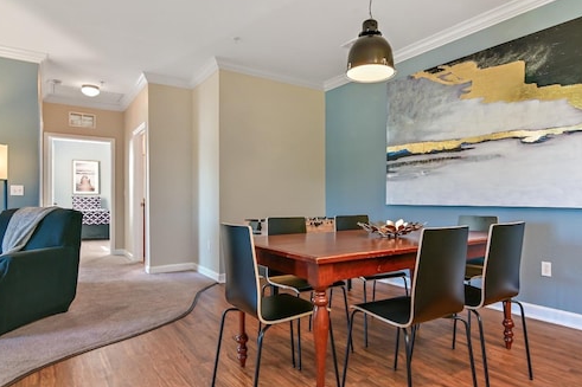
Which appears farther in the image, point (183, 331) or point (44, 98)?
point (44, 98)

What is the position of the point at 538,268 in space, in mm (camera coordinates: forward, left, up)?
(2917, -2031, -612)

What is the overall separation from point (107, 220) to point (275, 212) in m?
6.33

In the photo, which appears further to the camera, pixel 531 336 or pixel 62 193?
pixel 62 193

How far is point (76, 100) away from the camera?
619 centimetres

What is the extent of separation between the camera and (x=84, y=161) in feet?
32.3

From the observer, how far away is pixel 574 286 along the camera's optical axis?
8.86 ft

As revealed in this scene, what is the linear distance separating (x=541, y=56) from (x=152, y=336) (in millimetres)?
3674

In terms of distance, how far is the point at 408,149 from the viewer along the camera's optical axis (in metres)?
3.94

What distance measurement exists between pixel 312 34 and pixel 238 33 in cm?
73

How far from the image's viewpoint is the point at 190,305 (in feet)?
11.2

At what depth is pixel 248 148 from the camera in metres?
4.65

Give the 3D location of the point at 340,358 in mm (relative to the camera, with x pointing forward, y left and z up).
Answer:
(2270, -313, -1029)

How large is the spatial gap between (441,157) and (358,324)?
1.83 meters

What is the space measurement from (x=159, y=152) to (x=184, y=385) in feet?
11.8

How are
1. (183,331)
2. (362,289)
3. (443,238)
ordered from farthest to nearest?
(362,289) → (183,331) → (443,238)

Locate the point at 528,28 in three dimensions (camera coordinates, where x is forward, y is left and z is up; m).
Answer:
(3.00, -1.96, 1.36)

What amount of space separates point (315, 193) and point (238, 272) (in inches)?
136

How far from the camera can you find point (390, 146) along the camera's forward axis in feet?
13.6

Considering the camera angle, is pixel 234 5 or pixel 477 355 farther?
pixel 234 5

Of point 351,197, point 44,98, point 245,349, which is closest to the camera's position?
point 245,349

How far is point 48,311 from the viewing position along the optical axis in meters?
3.08

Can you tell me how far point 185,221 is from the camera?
16.9 ft
